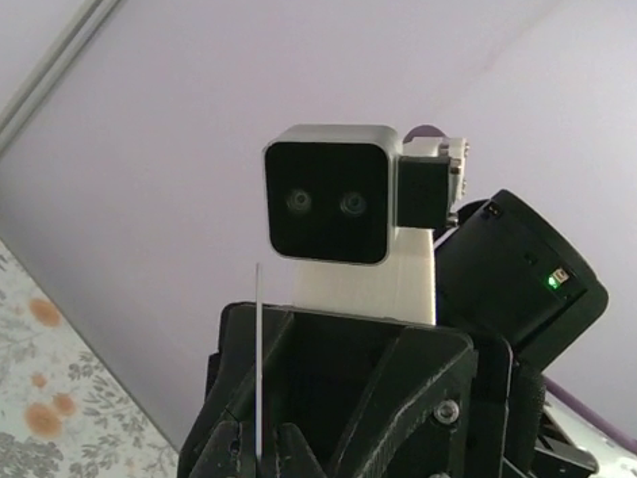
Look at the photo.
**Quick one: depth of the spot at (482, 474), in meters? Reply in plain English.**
In this image, the depth of the spot at (482, 474) is roughly 0.20 m.

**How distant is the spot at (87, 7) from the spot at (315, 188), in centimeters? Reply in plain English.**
The estimated distance from the spot at (87, 7) to the spot at (315, 188) is 71 cm.

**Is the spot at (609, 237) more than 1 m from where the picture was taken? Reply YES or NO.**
NO

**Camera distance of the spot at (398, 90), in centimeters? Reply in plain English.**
The range from the camera to the spot at (398, 90) is 71 cm.

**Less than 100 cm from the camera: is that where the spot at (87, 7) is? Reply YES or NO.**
YES

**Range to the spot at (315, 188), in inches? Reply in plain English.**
In camera coordinates, the spot at (315, 188) has a depth of 8 in.

